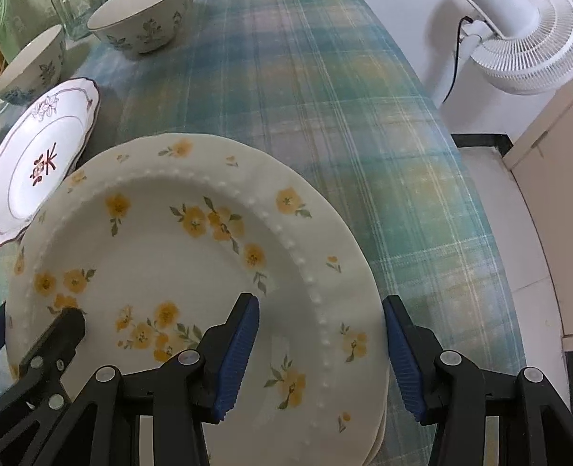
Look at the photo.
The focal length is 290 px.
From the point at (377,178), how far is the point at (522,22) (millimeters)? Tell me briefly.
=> Straight line: 481 mm.
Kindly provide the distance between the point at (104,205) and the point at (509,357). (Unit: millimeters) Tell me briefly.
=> Straight line: 255 mm.
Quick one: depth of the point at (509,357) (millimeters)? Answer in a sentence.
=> The depth is 133 mm.
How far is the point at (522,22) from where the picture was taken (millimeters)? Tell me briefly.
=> Estimated at 275 mm.
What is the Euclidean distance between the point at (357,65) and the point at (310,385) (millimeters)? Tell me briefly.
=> Roughly 248 mm in a straight line.
